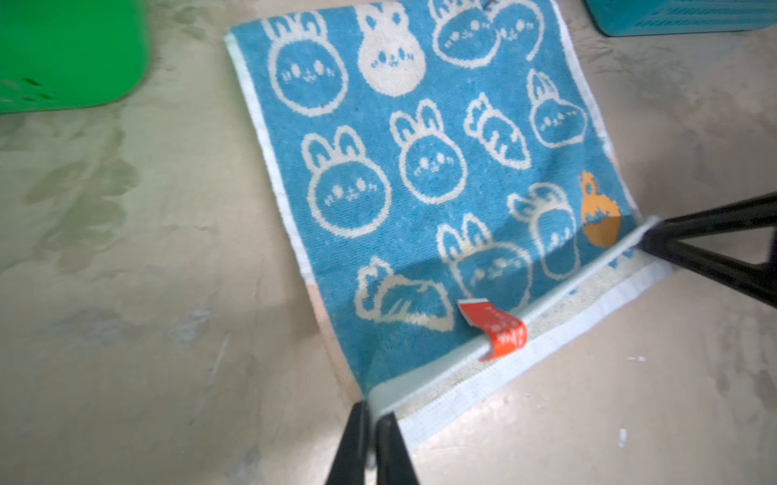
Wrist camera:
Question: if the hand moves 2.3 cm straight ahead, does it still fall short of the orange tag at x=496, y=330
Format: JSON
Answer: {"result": true}

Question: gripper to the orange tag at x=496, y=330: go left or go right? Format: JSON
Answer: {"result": "right"}

